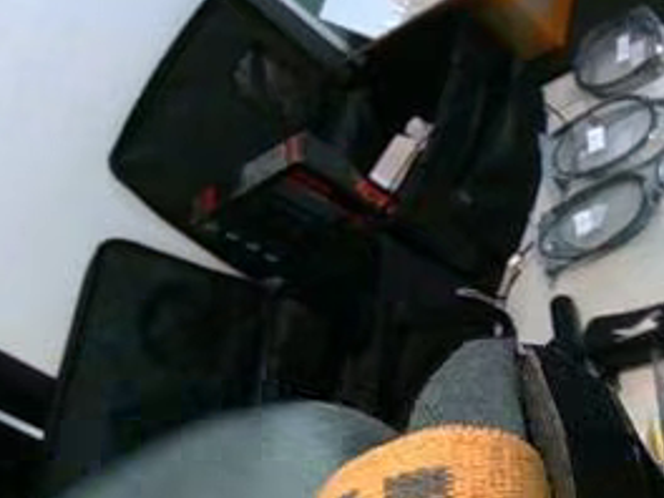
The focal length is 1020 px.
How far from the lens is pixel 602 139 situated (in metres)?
1.461

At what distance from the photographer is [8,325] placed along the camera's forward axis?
1.393 metres

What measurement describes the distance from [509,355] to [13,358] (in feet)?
4.485

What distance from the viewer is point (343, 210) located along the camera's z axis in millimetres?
1404

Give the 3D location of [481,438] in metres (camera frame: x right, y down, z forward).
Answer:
(0.011, 0.014, 0.076)

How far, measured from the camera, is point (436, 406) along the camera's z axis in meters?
0.085

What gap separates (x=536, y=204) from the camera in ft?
4.907

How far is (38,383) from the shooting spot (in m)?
1.401

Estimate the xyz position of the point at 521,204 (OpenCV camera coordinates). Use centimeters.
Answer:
(28.1, -6.5, 148.5)

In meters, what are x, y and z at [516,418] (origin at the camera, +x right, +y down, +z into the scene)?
(0.015, 0.014, 0.083)

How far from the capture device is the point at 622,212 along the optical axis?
4.419ft

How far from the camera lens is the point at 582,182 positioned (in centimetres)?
144.6

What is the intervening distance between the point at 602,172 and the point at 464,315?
0.292m

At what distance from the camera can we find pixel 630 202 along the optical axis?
4.420 feet
